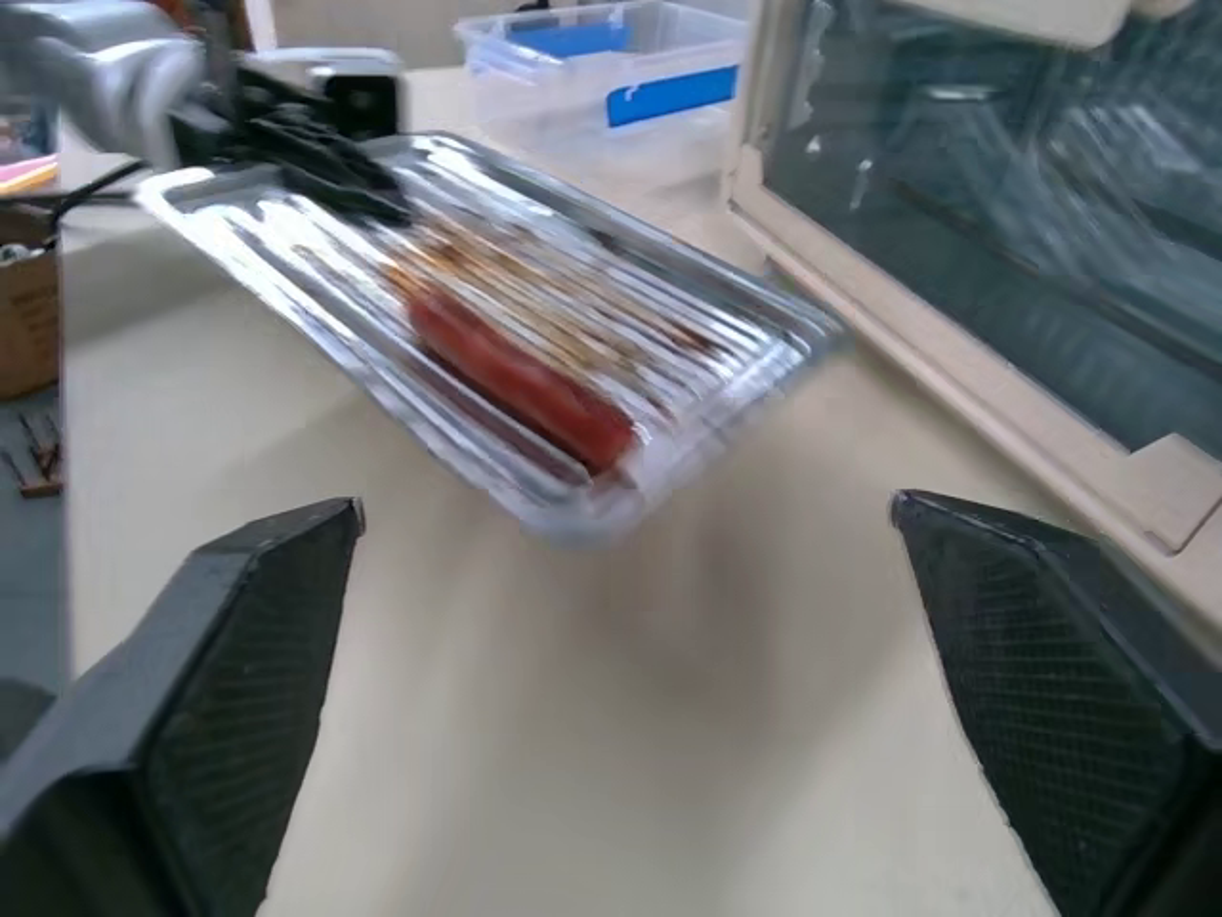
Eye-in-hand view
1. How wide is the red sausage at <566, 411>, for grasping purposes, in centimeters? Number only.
1.5
